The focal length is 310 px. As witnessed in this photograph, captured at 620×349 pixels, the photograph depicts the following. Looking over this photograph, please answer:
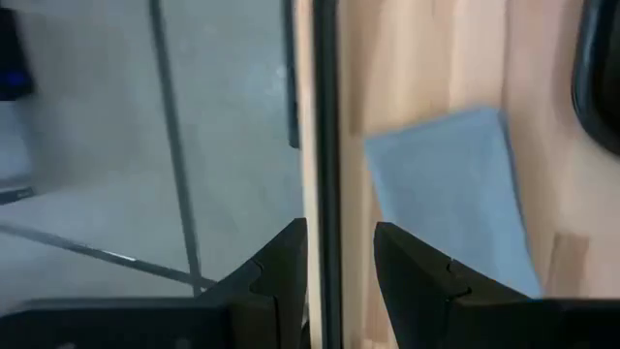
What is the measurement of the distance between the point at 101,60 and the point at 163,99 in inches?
18.02

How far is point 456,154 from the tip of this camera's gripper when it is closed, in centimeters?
18.8

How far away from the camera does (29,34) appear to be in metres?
1.80

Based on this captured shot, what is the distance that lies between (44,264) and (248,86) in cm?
244.2

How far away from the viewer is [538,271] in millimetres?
267

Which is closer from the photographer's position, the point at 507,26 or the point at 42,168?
the point at 507,26

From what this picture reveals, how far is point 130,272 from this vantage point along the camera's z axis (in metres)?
2.03

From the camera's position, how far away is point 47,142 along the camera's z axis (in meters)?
2.02

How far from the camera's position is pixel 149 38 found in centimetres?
145.9

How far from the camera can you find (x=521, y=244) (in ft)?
0.82

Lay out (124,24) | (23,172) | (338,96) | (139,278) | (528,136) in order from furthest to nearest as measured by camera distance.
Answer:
1. (23,172)
2. (139,278)
3. (124,24)
4. (338,96)
5. (528,136)

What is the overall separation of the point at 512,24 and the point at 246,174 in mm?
1283

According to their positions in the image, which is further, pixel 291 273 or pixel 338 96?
pixel 338 96

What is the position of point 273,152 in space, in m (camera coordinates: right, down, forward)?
(-0.166, -0.106, 1.339)

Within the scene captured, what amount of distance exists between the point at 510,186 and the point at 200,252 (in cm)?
169.4

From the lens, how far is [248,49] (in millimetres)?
1261

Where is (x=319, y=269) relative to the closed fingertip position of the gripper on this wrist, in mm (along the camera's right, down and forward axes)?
(-3, 82, 233)

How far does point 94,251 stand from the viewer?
213.4cm

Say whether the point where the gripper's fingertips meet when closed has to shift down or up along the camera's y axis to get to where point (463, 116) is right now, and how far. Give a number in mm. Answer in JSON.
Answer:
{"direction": "up", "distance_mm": 67}

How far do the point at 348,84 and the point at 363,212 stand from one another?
0.413ft

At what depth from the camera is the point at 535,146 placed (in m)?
0.24

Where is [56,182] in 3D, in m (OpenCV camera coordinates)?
(-1.741, 0.035, 2.109)

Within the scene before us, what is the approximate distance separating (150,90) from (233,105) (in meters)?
0.51

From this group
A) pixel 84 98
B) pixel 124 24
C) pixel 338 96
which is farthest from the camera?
pixel 84 98

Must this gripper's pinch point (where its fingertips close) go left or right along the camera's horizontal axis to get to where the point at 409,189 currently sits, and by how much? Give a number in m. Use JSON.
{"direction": "right", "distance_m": 0.077}

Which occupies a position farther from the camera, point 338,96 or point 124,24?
point 124,24

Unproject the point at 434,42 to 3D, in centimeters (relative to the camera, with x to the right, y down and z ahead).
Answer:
(9.9, -11.0, 25.4)
